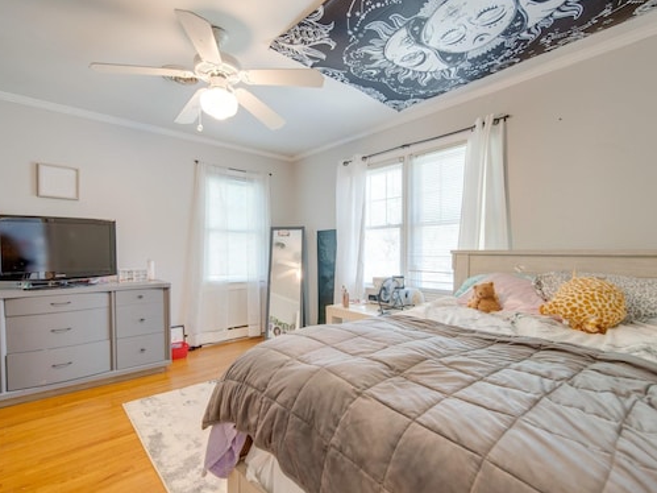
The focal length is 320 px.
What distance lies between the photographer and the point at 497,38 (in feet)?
6.64

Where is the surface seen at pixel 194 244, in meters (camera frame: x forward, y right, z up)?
(3.68, -1.58, 0.01)

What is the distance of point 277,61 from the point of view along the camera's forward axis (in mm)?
2282

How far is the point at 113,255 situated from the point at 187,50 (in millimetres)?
1938

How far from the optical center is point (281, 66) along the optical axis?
233 cm

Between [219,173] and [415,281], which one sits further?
[219,173]

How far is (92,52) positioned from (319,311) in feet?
10.5

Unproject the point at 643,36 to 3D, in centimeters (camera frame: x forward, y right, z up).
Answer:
(200, 186, 123)

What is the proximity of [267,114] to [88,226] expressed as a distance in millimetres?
2026

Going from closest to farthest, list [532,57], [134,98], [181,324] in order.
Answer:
1. [532,57]
2. [134,98]
3. [181,324]

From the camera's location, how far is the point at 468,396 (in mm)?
822

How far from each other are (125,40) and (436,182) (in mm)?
2561

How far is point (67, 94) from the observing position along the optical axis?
271 centimetres

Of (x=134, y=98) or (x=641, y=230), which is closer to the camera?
(x=641, y=230)

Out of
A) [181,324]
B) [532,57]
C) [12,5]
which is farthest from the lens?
[181,324]

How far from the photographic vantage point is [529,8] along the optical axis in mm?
1777

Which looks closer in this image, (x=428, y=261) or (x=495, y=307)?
(x=495, y=307)

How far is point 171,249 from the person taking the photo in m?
3.59

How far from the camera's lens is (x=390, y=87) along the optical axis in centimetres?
262

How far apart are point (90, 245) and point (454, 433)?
3.29m

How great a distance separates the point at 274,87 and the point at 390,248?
1861 mm

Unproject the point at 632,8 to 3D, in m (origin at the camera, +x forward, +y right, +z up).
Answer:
(1.82, 1.63, 1.27)

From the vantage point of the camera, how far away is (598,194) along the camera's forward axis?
2159 millimetres
